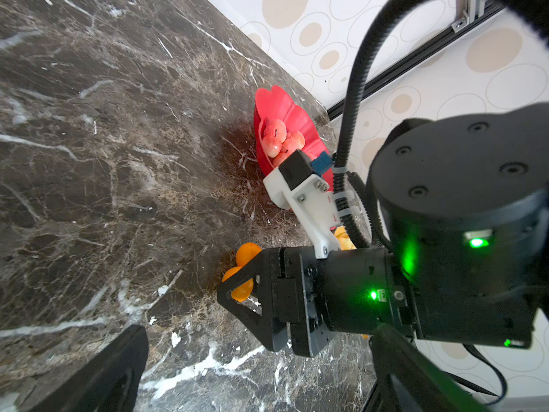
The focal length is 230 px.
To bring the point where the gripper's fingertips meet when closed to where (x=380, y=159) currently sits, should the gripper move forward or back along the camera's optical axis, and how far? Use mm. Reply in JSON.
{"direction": "forward", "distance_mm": 21}

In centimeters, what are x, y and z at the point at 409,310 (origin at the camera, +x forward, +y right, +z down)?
(14.5, 8.1, 5.9)

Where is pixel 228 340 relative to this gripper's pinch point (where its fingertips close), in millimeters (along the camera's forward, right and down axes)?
(132, -40, 75)

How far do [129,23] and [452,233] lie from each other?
36.1 cm

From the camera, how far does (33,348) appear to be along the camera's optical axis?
0.409 ft

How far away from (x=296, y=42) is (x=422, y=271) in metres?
0.649

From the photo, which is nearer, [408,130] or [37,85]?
[408,130]

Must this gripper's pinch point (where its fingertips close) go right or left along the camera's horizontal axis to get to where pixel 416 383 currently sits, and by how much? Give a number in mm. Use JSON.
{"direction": "right", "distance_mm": 49}

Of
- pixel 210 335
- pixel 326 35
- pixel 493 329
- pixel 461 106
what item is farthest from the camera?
pixel 461 106

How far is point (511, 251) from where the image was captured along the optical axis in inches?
3.41

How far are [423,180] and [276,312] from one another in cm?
12.1

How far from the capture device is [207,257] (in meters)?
0.240

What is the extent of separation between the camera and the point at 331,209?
20.1cm

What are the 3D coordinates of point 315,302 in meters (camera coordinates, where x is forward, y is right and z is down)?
(0.165, 0.028, 0.063)

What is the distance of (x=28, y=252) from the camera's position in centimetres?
13.5

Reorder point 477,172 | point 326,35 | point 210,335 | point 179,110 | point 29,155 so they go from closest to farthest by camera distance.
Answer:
point 477,172
point 29,155
point 210,335
point 179,110
point 326,35

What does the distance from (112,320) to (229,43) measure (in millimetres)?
465

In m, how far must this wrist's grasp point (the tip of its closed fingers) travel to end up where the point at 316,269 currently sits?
0.087

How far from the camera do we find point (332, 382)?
34.0 cm

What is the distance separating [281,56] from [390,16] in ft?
1.972

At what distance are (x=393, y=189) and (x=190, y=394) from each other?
8.24 inches

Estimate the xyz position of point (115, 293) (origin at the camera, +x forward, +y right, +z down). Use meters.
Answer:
(0.166, -0.120, 0.062)

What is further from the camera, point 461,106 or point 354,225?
point 461,106

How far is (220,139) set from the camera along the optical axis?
32.1cm

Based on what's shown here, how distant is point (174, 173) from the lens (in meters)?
0.242

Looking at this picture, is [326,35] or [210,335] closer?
[210,335]

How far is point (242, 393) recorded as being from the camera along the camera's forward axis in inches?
8.71
